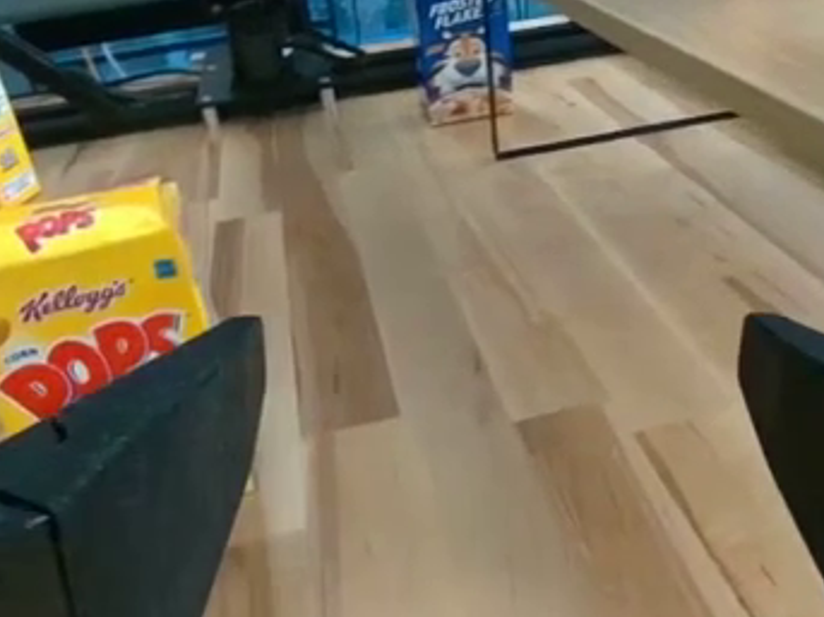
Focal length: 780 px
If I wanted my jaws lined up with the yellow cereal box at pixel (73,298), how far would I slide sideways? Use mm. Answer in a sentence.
The lateral shift required before the jaws line up with the yellow cereal box at pixel (73,298) is 128 millimeters left.
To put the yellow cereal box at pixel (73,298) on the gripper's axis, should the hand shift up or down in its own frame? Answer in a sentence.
In the gripper's frame, the vertical direction toward the yellow cereal box at pixel (73,298) is down.
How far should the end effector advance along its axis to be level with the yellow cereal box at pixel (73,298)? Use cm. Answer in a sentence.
The approach depth from the fingertips to the yellow cereal box at pixel (73,298) is about 12.7 centimeters.
